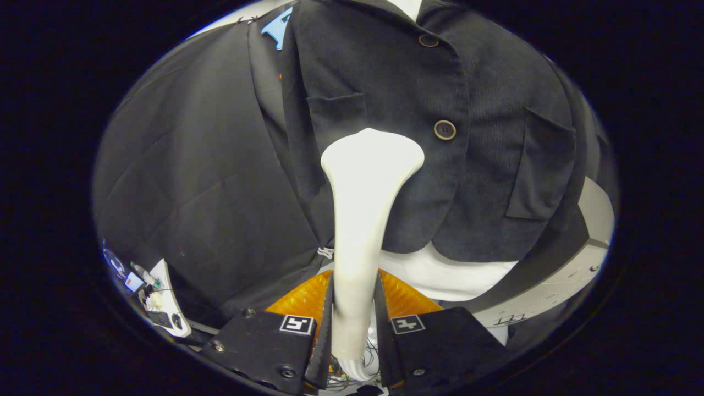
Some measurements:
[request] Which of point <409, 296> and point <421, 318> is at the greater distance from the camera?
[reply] My answer is point <409, 296>.
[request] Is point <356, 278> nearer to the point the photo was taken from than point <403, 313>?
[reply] no
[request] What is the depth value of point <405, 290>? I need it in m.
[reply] I'd say 0.102m.
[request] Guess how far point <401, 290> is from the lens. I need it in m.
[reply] Looks like 0.103m.
